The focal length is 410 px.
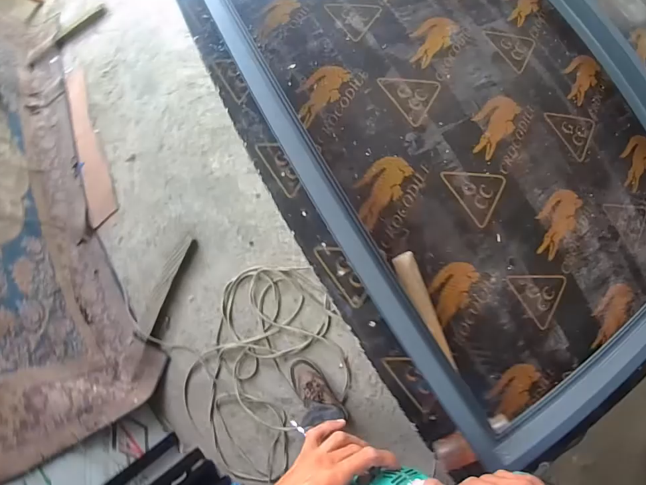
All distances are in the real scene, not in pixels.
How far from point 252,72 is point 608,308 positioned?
586 millimetres

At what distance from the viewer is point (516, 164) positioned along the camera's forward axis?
0.518 metres

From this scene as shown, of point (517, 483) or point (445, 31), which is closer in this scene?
point (517, 483)

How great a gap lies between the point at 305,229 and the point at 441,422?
0.316 metres

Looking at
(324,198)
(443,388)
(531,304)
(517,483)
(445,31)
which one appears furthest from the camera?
(445,31)

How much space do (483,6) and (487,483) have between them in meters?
0.675

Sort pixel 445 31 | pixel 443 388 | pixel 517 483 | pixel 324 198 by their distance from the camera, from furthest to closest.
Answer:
1. pixel 445 31
2. pixel 324 198
3. pixel 443 388
4. pixel 517 483

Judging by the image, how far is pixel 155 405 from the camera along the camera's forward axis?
130.3 centimetres

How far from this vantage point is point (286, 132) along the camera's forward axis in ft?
1.480

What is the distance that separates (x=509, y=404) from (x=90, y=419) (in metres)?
1.114

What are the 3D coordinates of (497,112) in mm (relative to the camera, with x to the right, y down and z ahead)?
(247, -189, 526)

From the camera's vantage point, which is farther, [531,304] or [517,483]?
[531,304]

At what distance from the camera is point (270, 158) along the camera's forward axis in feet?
1.807

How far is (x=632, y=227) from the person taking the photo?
1.603ft

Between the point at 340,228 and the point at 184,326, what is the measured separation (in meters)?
1.050

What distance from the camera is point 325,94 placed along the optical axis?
21.79 inches

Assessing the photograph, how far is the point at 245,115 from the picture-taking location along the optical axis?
0.561m

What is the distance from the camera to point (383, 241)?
0.525 metres

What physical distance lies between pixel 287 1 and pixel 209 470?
140.8 cm

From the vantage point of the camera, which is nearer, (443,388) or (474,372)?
(443,388)

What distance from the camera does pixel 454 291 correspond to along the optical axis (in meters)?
0.507

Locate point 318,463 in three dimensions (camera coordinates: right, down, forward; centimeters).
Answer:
(-1.1, 19.3, 32.2)

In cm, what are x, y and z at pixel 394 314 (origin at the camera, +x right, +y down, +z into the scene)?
(7.4, 7.5, 41.8)
